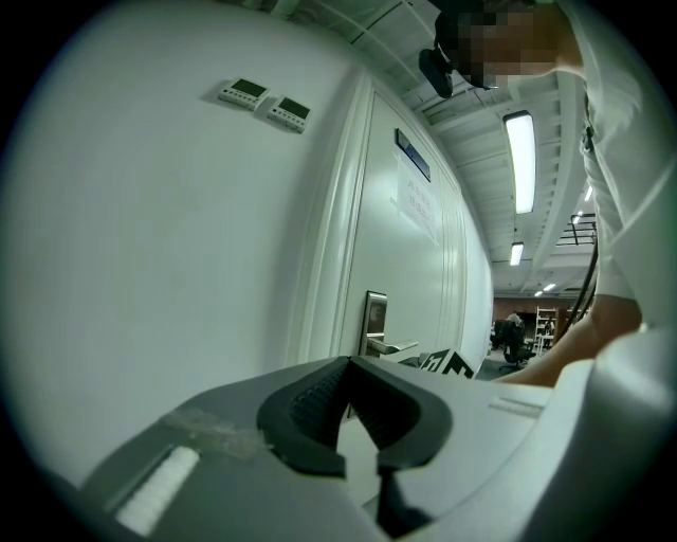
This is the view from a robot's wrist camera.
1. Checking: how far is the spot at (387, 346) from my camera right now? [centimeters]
Close to 34.6 cm.
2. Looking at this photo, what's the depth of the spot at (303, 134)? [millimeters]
It's about 279 mm away.
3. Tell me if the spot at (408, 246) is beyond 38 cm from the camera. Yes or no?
Yes
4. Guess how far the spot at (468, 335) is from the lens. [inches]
It's about 43.3 in away.
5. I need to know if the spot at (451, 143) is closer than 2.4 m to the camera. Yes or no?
Yes
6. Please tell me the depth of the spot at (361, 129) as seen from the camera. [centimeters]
Roughly 37.9 cm from the viewpoint.
